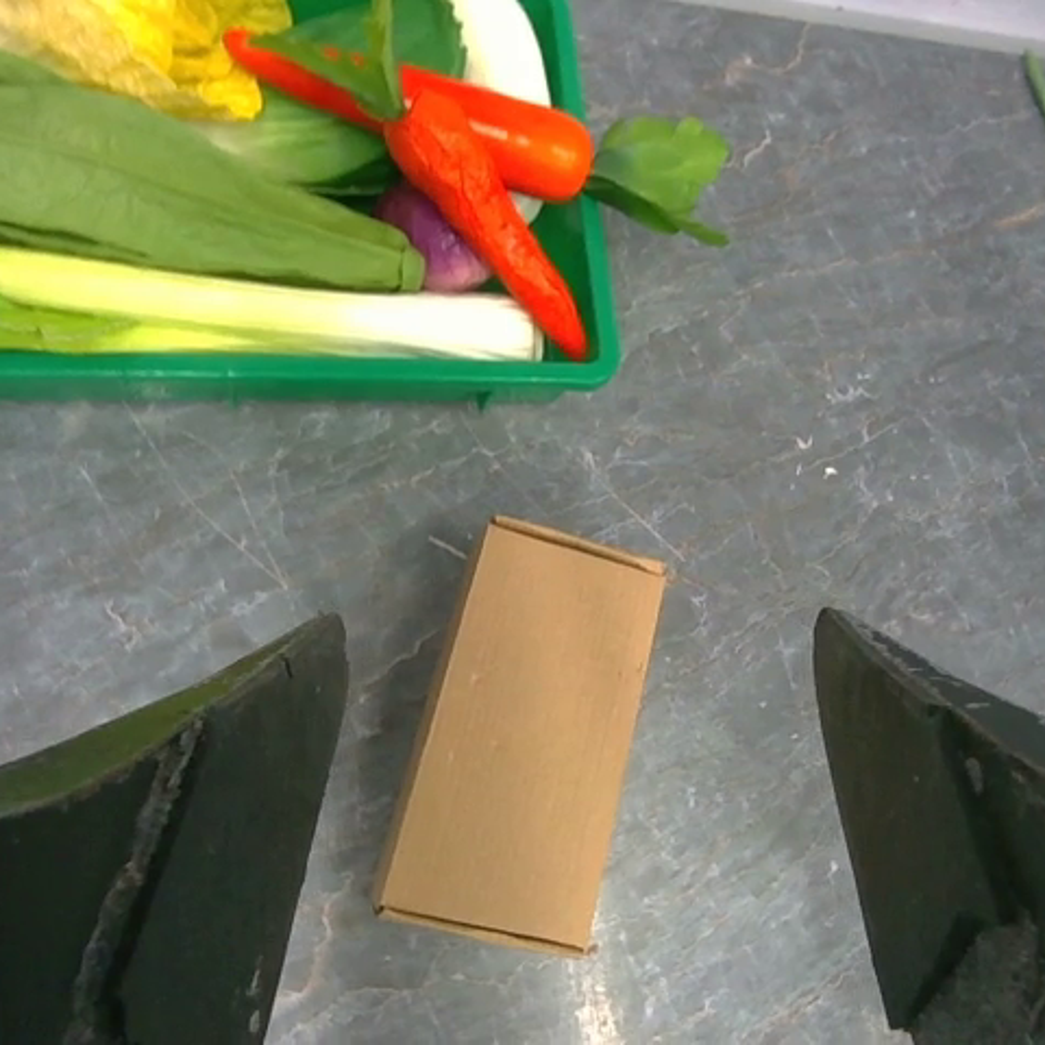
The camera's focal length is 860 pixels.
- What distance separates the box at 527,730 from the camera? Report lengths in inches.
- roughly 15.0 inches
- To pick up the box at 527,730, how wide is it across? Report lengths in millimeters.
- roughly 94 millimeters
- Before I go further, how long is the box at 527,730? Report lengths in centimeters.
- roughly 17.9 centimeters
